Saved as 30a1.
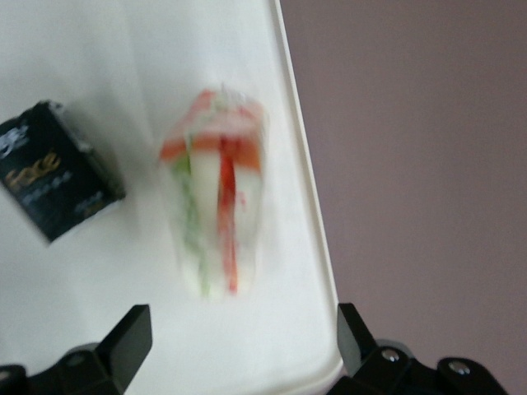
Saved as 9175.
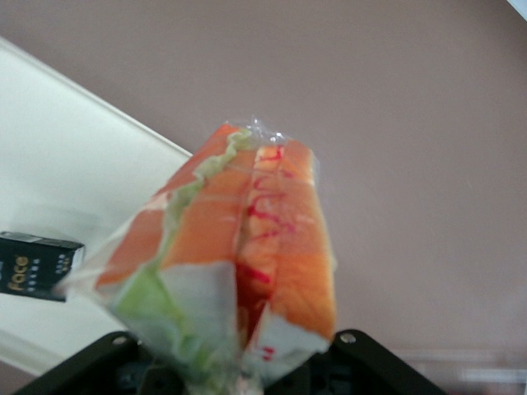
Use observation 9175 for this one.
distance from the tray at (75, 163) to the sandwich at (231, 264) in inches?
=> 11.3 inches
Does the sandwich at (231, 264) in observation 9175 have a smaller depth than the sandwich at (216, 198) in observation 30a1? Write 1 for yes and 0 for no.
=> 1
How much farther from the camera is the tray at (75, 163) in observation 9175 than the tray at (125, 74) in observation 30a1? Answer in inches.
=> 3.7 inches
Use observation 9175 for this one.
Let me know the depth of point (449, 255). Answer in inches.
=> 15.2 inches
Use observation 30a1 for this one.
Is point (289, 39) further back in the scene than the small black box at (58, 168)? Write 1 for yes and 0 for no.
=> 1
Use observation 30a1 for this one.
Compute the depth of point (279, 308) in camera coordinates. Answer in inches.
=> 10.4 inches
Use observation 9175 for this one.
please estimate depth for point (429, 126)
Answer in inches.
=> 14.7 inches
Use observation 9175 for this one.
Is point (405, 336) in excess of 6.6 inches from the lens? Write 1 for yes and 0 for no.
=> 1
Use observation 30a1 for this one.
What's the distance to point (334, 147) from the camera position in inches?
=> 10.1 inches
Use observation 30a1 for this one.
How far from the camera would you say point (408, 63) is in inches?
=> 10.2 inches
